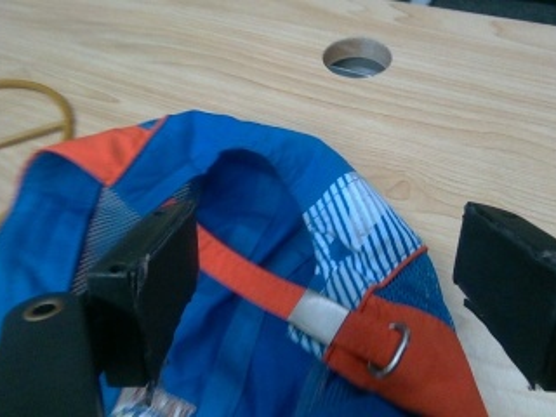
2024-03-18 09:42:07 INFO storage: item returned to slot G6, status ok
how far is the spot at (x=390, y=231) from the spot at (x=355, y=23) in real life
I need it in inches. Roughly is fine. Don't use digits. Answer: Nine inches
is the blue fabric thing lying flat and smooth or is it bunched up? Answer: bunched up
what depth is the spot at (x=303, y=92) at
I need it in inches. Roughly is fine. Don't use digits. Answer: Ten inches
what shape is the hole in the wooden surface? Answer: round
Which lies at a shorter distance from the camera: the spot at (x=238, y=249) or the spot at (x=390, y=231)? Answer: The spot at (x=390, y=231)
Distance of the spot at (x=487, y=251) from the lens? I need it in inches. Roughly is fine. Don't use digits. Answer: Three inches
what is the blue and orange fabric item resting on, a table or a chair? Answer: table
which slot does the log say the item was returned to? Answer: the log says it was returned to slot G6.
